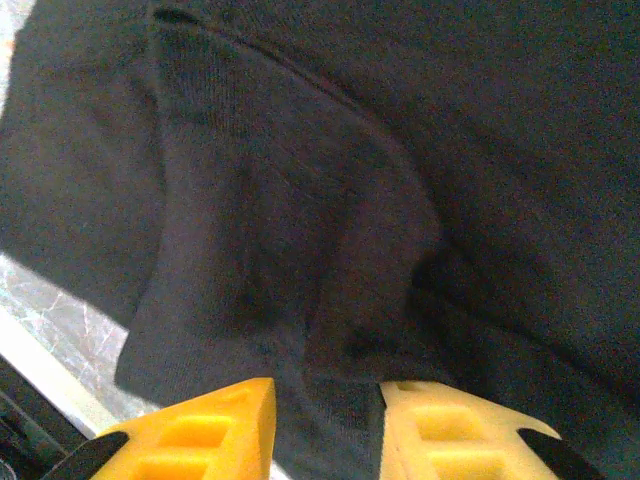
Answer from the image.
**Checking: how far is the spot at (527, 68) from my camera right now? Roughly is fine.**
About 73 mm

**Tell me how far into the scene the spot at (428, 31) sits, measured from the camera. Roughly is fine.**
About 75 mm

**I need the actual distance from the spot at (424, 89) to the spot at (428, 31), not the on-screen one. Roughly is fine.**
About 10 mm

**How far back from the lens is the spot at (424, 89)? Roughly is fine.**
About 78 mm

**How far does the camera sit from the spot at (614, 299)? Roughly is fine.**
About 81 mm

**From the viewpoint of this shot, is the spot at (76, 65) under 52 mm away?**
No

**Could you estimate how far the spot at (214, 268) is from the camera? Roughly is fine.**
About 99 mm

